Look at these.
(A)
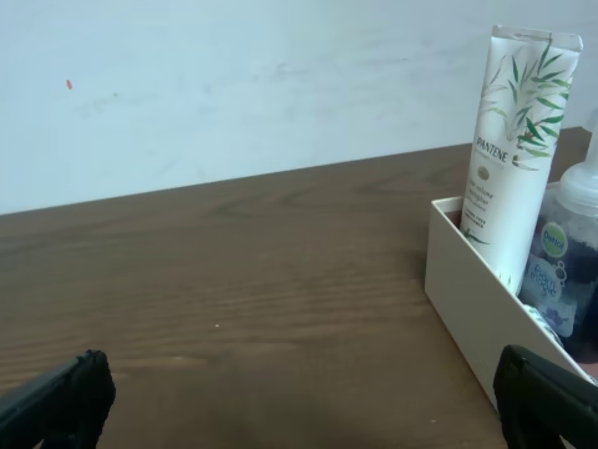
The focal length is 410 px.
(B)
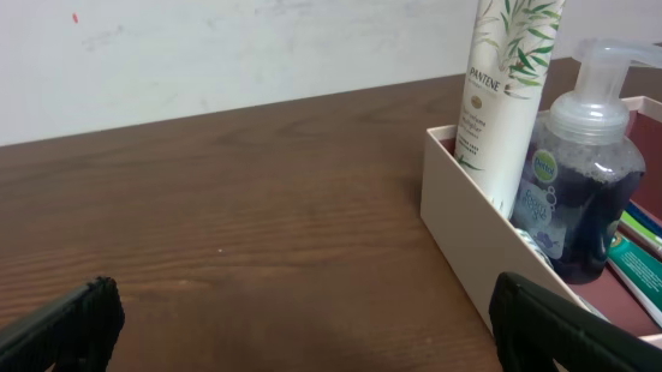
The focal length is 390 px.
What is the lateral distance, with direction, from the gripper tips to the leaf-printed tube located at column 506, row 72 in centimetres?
right by 12.9
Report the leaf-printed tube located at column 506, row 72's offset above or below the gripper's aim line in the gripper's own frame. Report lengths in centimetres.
up by 1.4
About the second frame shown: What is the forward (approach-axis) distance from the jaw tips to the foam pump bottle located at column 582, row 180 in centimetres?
14.1
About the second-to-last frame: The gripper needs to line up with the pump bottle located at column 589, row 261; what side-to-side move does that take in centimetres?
right by 18.2
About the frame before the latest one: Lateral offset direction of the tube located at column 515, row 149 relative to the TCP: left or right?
right
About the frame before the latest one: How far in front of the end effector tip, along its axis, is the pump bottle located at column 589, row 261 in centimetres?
14.0
